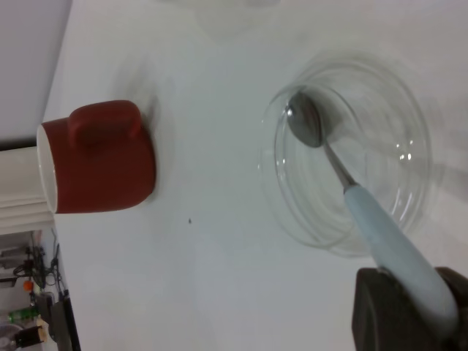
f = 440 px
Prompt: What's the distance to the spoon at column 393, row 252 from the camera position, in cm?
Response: About 11 cm.

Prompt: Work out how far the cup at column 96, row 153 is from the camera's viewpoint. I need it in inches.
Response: 15 in from the camera.

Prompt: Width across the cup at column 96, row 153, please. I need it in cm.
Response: 11 cm or so.

